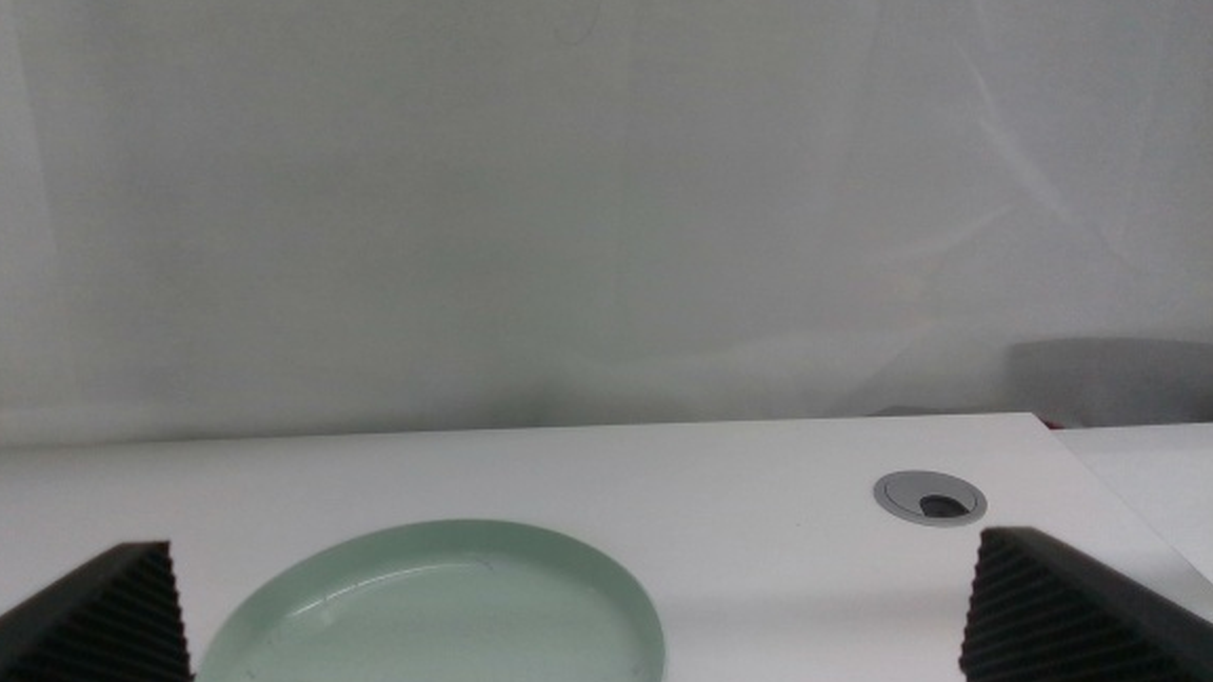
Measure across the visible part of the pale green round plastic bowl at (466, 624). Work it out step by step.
True span ≈ 18.4 cm
Edge pixels: (226, 624), (660, 624)
Apparent span = 660 - 226 = 434 px
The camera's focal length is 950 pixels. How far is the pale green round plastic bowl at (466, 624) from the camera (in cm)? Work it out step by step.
Distance from the camera = focal length * true span / apparent span = 950 * 18.4 / 434 = 40.3 cm
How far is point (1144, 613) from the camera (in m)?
0.092
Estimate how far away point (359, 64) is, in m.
0.534
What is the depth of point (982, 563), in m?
0.117
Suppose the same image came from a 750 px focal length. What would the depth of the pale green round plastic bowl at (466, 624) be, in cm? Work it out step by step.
Distance from the camera = focal length * true span / apparent span = 750 * 18.4 / 434 = 31.8 cm
